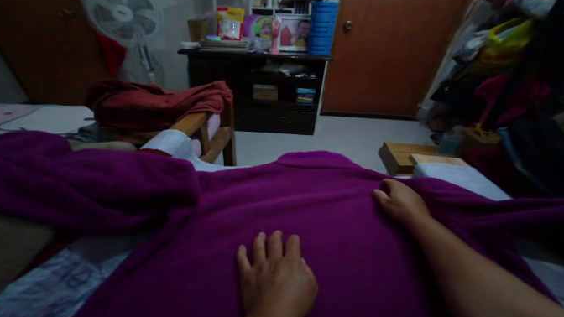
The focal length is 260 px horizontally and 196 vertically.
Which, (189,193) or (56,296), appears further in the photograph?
(189,193)

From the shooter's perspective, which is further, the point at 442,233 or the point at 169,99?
the point at 169,99

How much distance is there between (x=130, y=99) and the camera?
2.115 ft

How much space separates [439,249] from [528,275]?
9.4 cm

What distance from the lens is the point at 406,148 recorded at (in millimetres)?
1119

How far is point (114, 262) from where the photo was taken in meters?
0.356

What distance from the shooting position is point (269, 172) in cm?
55.6

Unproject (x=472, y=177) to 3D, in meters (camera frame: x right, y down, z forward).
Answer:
(0.407, 0.054, 0.562)

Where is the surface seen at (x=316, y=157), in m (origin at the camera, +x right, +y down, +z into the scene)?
(0.082, -0.004, 0.615)

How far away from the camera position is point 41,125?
92.0cm

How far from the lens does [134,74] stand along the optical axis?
2.118 m

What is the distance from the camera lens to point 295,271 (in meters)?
0.329

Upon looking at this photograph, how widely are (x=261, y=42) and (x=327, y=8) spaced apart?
0.431 metres

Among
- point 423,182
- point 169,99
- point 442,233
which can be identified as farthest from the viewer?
point 169,99

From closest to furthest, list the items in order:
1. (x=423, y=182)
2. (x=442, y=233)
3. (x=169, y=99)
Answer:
(x=442, y=233)
(x=423, y=182)
(x=169, y=99)

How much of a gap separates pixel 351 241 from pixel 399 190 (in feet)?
0.522

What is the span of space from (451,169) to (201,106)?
0.640 metres

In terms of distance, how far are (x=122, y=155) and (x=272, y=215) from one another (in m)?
0.266

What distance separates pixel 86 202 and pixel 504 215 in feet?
1.796

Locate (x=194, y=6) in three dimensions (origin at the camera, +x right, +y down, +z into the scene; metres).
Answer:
(-0.535, -1.232, 1.537)

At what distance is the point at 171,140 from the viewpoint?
515mm

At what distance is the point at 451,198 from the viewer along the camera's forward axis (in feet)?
1.558
